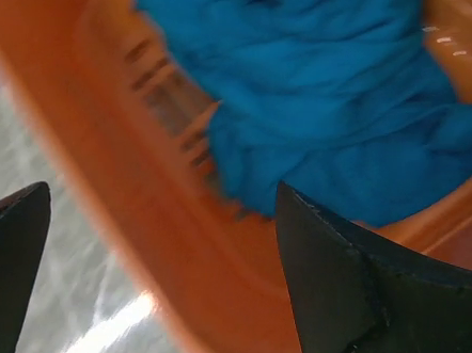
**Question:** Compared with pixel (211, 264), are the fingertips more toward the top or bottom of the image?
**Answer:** top

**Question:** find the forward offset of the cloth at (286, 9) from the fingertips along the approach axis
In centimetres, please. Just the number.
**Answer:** 17.6

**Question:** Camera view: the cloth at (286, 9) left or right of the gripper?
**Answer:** right

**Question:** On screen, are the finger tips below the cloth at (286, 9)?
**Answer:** yes

